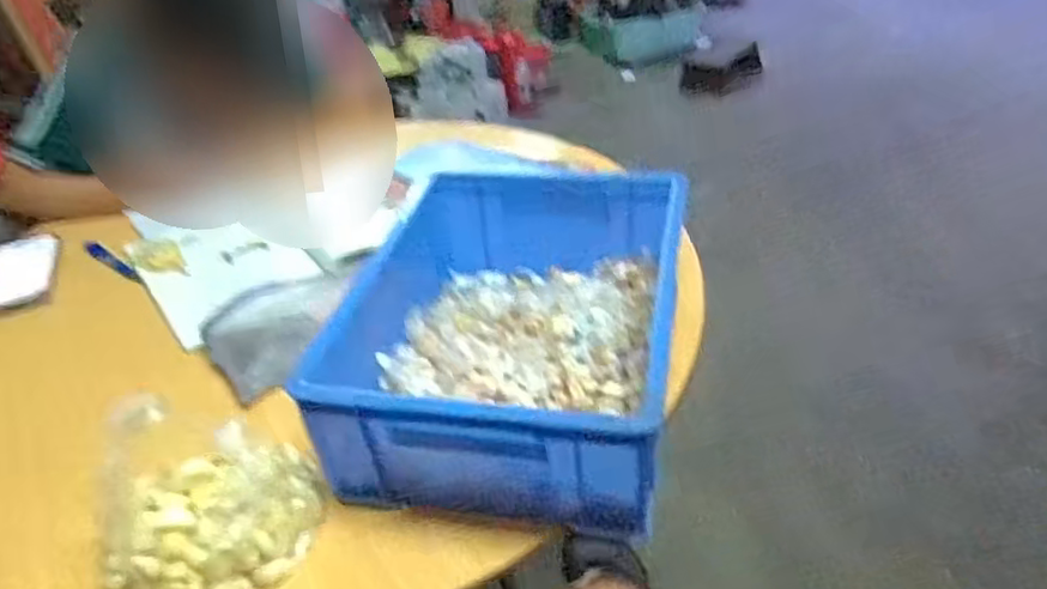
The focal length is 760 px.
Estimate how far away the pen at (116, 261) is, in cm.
92.2
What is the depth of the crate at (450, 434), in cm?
66.8
